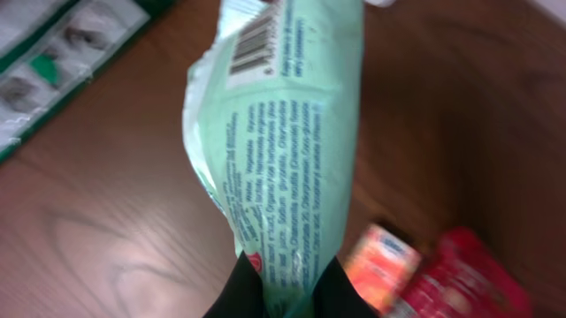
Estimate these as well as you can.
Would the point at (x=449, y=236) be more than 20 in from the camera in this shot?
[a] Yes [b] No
b
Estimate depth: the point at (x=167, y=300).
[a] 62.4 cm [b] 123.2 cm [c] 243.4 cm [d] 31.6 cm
d
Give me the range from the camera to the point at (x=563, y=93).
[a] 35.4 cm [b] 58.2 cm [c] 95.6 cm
a
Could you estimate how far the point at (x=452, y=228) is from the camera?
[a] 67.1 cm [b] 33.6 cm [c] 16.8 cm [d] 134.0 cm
b
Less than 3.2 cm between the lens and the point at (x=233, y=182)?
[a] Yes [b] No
b
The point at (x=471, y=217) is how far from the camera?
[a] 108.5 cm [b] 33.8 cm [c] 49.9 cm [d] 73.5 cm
b
